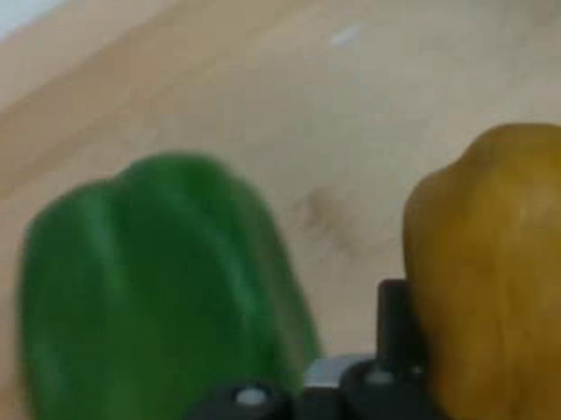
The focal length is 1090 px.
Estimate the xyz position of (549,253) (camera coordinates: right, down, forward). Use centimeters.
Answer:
(3.7, 0.6, 14.9)

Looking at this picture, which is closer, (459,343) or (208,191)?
(459,343)

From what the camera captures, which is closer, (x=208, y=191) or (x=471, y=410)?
(x=471, y=410)

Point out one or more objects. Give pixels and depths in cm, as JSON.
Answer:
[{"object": "orange pepper", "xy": [560, 307], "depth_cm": 14.5}]

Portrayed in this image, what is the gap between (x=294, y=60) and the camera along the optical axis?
32.1 cm

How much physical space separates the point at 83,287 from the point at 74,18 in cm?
10.6

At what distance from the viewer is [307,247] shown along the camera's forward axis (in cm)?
31.3

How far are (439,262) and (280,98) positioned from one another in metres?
0.172

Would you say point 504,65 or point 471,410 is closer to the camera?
point 471,410

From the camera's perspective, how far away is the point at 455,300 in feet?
0.492

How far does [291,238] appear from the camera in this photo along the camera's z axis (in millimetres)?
314

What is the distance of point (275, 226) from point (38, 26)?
9.8cm

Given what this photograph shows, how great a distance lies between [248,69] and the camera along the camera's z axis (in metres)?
0.323

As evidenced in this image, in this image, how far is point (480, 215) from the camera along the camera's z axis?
0.505 ft

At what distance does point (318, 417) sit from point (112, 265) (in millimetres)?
134

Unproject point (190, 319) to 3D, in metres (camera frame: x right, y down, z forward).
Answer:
(-0.021, 0.025, 0.256)

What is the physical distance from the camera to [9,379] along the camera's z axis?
1.053 feet

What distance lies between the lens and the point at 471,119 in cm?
31.0
